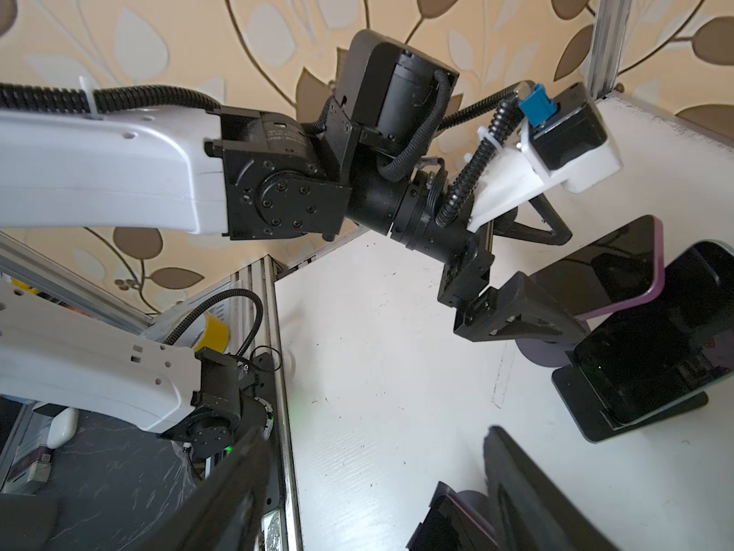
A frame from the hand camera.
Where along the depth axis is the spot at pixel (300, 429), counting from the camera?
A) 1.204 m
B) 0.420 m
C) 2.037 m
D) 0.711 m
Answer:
B) 0.420 m
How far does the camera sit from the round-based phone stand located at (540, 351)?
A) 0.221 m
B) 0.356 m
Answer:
B) 0.356 m
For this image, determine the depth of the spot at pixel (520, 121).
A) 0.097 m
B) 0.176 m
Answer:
B) 0.176 m
